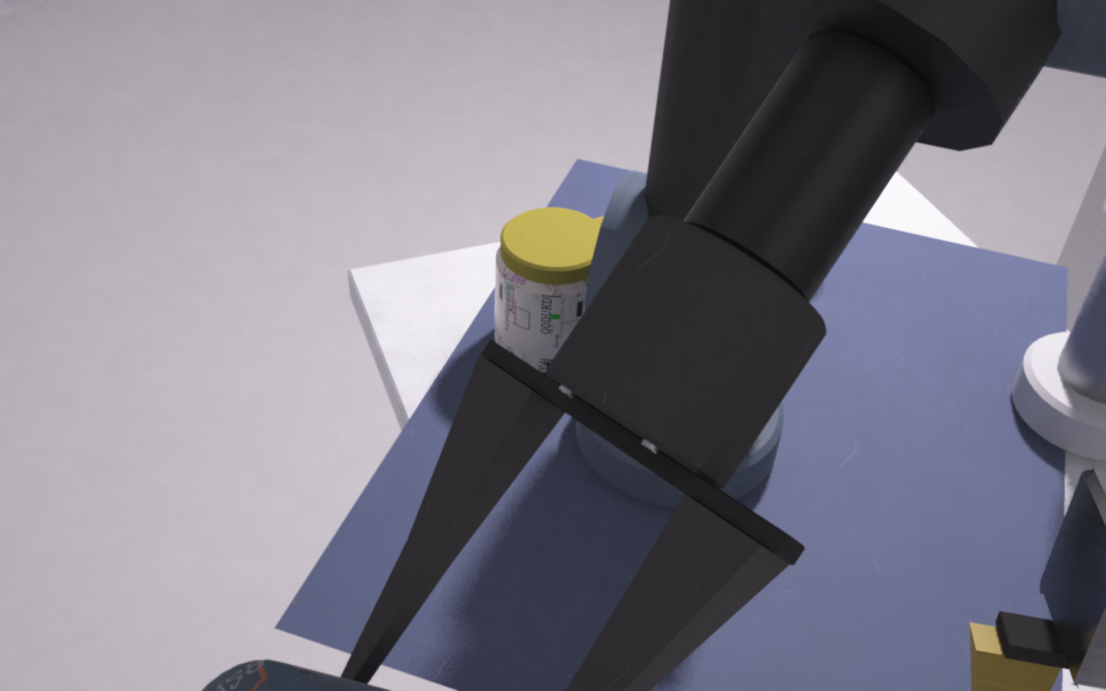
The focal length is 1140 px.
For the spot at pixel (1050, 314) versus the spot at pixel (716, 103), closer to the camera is the spot at pixel (716, 103).
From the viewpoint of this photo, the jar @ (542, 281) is 757 millimeters away.
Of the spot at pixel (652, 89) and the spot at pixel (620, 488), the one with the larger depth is the spot at pixel (652, 89).
